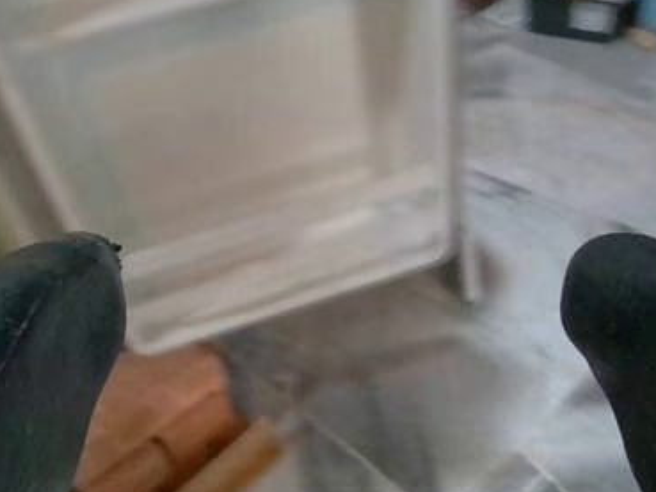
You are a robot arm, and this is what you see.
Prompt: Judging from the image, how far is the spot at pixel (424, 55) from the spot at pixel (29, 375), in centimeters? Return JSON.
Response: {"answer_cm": 63.1}

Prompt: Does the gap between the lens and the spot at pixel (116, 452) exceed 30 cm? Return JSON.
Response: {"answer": true}

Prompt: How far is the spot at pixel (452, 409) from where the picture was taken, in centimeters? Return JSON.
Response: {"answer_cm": 95.1}

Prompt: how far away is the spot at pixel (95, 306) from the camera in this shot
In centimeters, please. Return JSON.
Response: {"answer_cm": 8.9}

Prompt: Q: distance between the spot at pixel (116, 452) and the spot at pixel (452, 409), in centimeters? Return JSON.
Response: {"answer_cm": 42.5}

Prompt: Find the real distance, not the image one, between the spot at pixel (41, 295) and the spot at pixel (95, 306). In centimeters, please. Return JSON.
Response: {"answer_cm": 1.5}

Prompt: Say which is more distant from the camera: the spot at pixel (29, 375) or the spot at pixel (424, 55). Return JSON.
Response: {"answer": "spot at pixel (424, 55)"}

